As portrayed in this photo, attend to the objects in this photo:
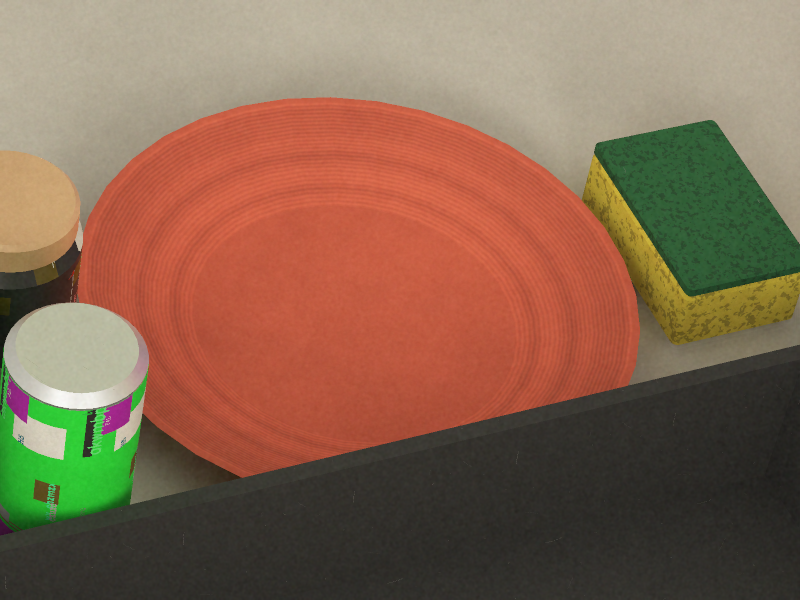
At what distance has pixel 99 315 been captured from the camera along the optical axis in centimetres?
123.5

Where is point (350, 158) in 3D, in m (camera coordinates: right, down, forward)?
(-0.022, -0.063, 1.492)

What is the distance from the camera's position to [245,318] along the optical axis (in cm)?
142.5

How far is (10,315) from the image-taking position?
1.32 meters

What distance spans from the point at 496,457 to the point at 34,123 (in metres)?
0.30

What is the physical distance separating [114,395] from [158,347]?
0.609 ft

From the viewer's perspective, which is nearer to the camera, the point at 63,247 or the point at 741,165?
the point at 63,247

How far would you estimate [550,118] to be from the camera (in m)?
1.55

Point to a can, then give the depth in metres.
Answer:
(69, 414), 1.209 metres

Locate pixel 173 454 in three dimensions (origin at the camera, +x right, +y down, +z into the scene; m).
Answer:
(-0.093, 0.063, 1.372)

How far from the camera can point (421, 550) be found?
4.400 feet

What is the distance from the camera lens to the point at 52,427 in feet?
3.98

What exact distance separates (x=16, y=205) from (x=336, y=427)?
172 millimetres

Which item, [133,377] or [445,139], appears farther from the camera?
[445,139]

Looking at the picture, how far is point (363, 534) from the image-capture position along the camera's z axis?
4.318 ft

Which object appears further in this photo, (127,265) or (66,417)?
(127,265)

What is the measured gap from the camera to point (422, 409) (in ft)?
4.61

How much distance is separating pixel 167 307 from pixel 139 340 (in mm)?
188
